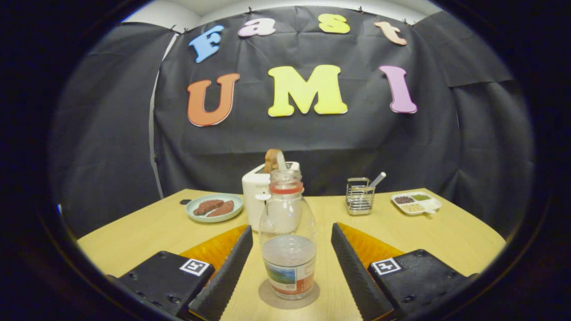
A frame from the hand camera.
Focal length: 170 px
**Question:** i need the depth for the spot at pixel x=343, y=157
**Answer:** 64 centimetres

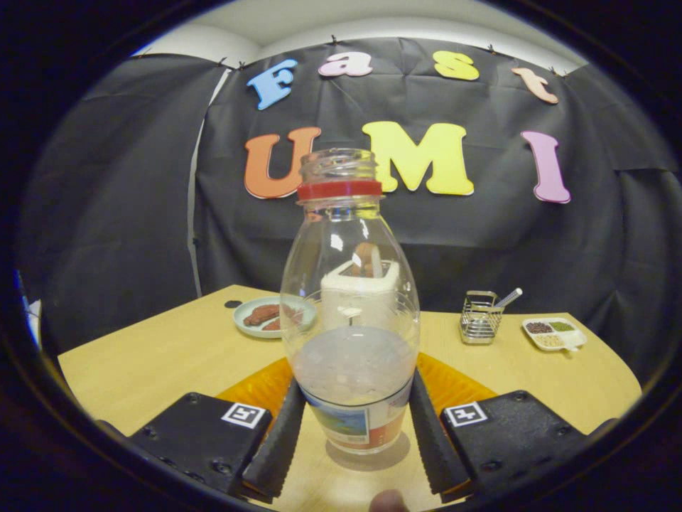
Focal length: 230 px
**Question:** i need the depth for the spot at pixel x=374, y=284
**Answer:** 8 centimetres

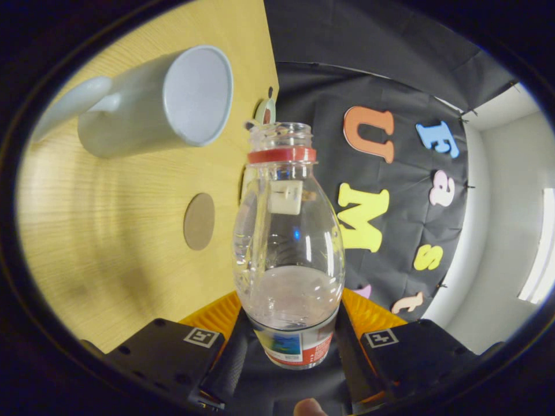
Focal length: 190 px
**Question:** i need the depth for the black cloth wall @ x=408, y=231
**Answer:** 86 centimetres

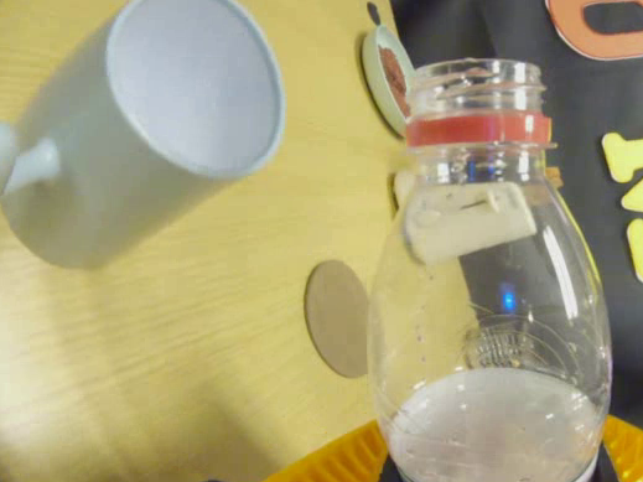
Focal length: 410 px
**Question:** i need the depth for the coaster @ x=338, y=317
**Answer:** 38 centimetres

